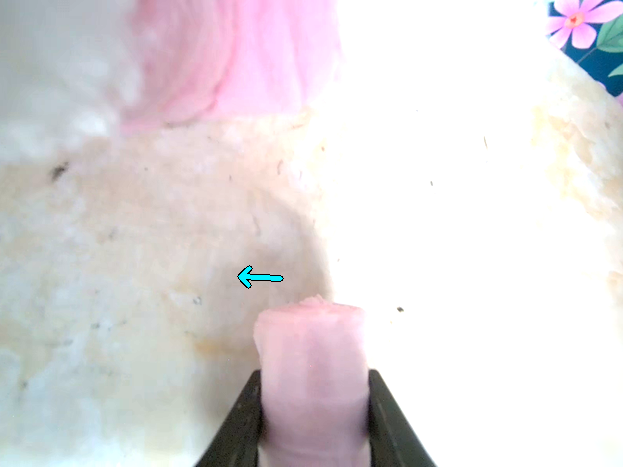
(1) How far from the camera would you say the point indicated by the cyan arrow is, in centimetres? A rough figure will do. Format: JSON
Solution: {"result_cm": 12}
